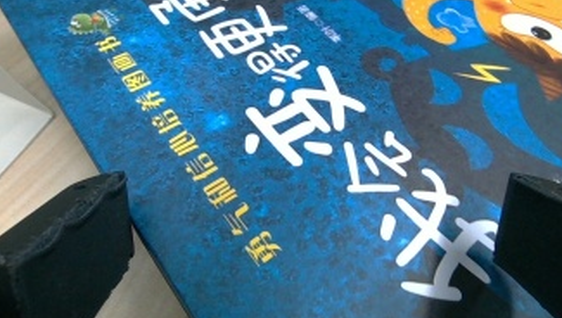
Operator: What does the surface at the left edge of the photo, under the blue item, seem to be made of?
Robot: It looks like light-coloured wood or a wood-effect material.
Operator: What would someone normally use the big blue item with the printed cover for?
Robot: Reading
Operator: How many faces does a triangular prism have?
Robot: A triangular prism has five faces: two triangles and three four-sided faces.
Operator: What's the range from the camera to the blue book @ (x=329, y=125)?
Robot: 0.117 meters
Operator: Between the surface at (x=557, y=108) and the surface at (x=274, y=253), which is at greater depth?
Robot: The surface at (x=557, y=108)
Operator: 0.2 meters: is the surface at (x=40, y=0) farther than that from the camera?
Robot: No
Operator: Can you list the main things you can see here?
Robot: A blue book, a light tabletop, a pale object at the left edge, and two black gripper fingers
